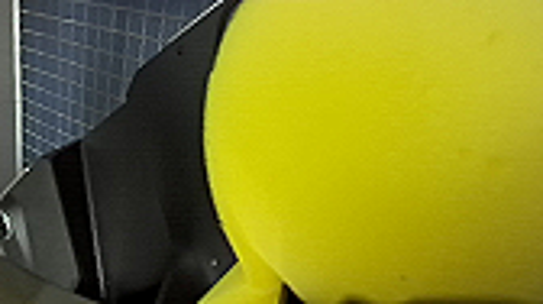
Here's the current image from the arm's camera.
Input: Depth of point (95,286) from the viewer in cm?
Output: around 38.5 centimetres
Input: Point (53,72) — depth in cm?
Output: around 78.3 centimetres
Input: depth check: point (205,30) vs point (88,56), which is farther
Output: point (88,56)
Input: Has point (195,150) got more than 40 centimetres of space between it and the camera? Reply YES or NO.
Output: NO
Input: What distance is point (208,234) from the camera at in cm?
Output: around 28.2 centimetres
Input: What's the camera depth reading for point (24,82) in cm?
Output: around 86.1 centimetres
